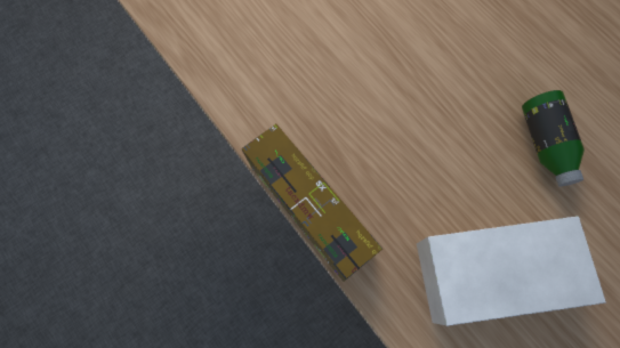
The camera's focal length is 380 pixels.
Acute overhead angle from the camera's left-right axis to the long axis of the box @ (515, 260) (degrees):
7
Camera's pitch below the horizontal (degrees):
71
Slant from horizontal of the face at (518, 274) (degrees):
0
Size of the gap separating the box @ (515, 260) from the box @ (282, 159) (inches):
2.3
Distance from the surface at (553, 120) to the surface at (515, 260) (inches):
8.1
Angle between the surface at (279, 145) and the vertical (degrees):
90
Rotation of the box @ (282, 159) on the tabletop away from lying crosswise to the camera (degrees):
52
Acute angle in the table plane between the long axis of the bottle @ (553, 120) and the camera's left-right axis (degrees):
81
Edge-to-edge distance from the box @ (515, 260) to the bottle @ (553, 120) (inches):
2.0
